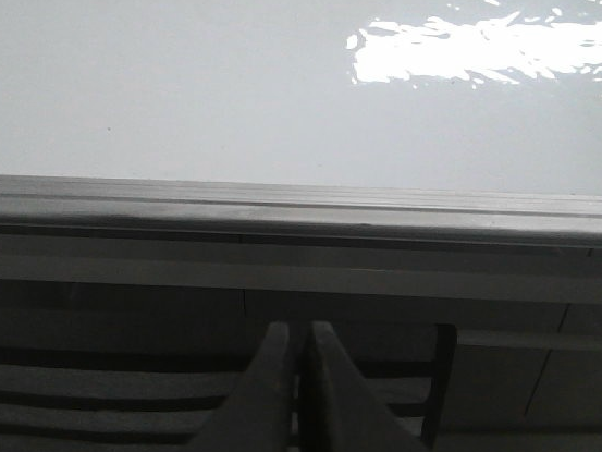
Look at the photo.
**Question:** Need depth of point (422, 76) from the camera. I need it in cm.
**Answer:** About 24.7 centimetres

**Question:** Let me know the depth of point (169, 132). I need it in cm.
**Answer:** About 24.8 centimetres

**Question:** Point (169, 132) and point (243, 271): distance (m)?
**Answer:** About 0.075 metres

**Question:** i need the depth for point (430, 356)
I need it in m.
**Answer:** About 0.354 metres

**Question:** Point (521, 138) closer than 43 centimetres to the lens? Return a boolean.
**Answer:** True

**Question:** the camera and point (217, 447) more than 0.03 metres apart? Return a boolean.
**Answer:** True

